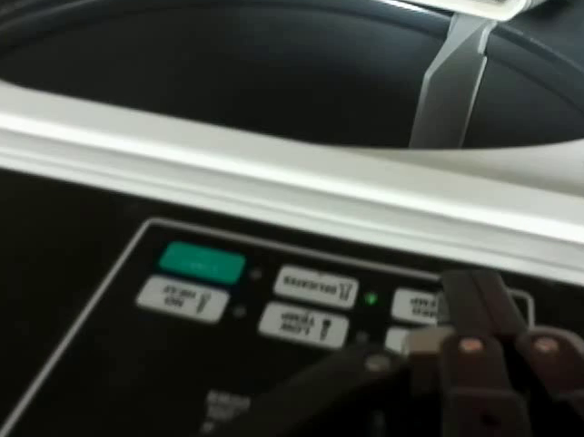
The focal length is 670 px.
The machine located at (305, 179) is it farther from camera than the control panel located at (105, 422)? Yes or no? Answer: yes
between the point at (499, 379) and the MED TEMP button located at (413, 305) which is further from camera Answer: the MED TEMP button located at (413, 305)
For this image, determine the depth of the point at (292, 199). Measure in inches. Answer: 8.9 in
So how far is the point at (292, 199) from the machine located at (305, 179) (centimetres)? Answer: 1.2 cm
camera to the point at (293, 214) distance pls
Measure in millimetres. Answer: 219 mm
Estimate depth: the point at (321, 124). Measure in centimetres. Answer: 87.9 cm
